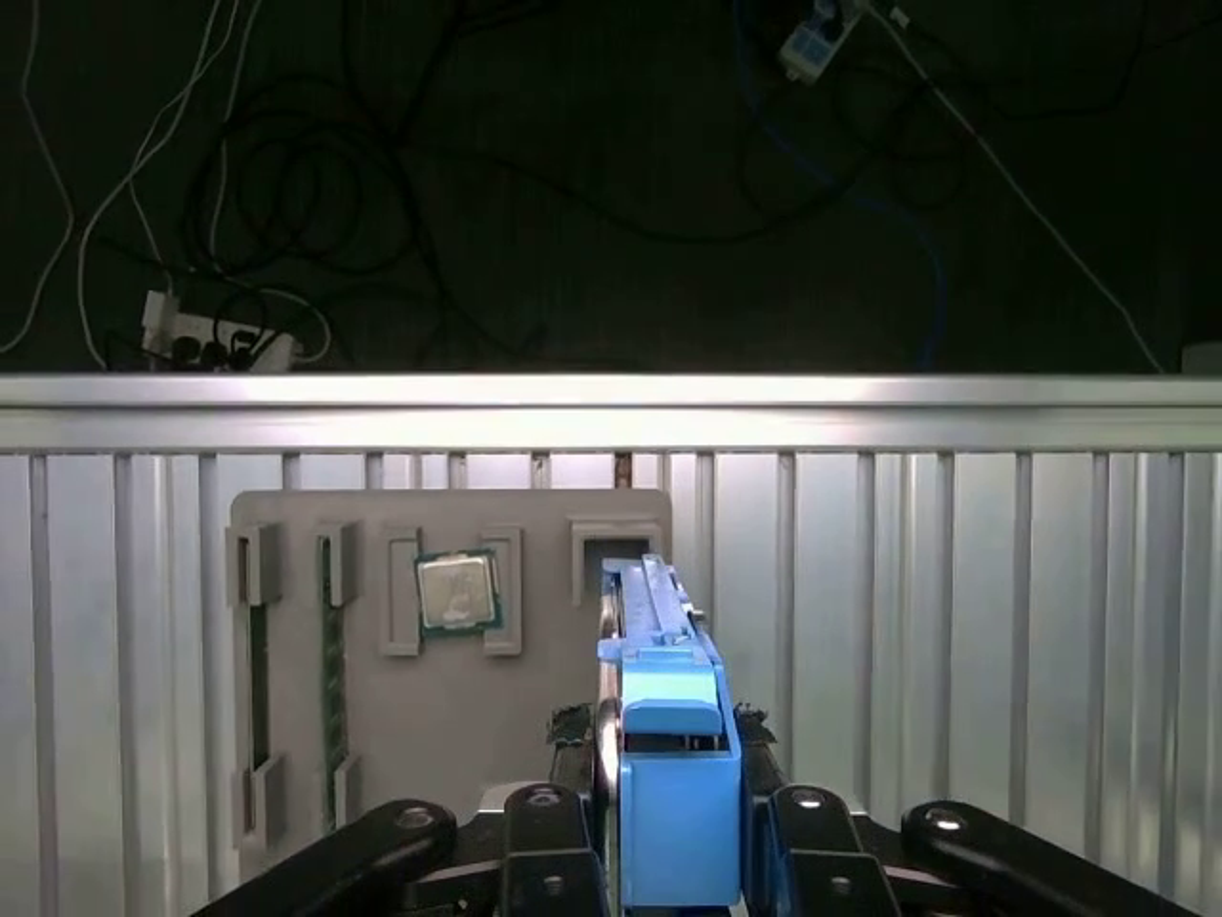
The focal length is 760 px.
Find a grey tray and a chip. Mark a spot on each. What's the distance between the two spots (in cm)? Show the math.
Grey tray: at (480, 726), depth ~ 35.9 cm
Chip: at (457, 591), depth ~ 34.4 cm
Gap in the image plane ~ 6.8 cm
Depth gap = 35.9 - 34.4 = 1.5 cm
Total distance = sqrt(gap in the image plane**2 + depth gap**2) = sqrt(6.8**2 + 1.5**2) = 7.0 cm
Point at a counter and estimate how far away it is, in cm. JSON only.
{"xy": [953, 633], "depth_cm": 37.4}
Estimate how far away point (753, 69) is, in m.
1.182
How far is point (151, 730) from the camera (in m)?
0.360
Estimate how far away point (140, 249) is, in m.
1.175
